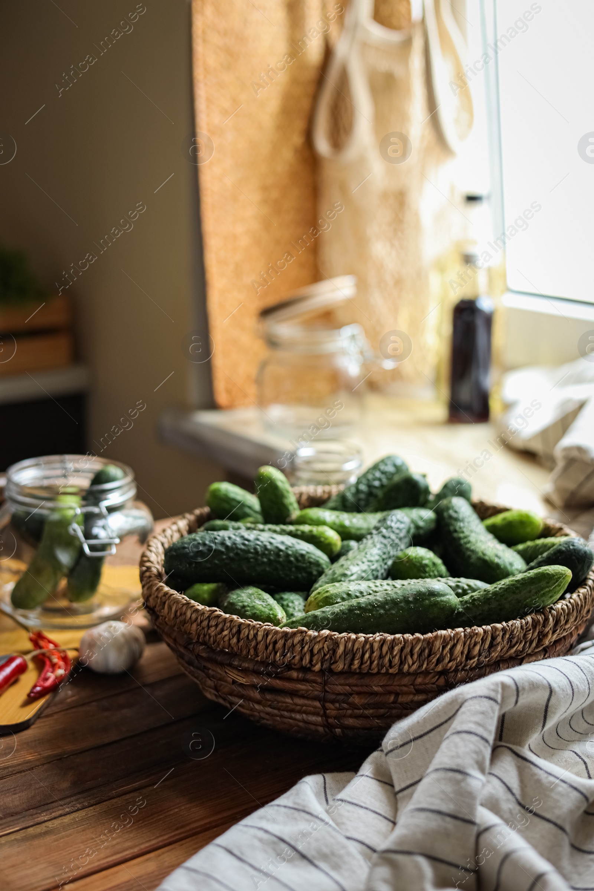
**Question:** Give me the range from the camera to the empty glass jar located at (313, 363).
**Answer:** around 132.9 cm

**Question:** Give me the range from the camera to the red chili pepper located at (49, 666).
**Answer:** around 81.4 cm

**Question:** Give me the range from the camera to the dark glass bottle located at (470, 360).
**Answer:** around 130.8 cm

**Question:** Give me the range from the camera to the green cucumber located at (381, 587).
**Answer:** around 72.7 cm

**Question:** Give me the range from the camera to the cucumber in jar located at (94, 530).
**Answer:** around 87.0 cm

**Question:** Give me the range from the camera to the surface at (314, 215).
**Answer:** around 147.8 cm

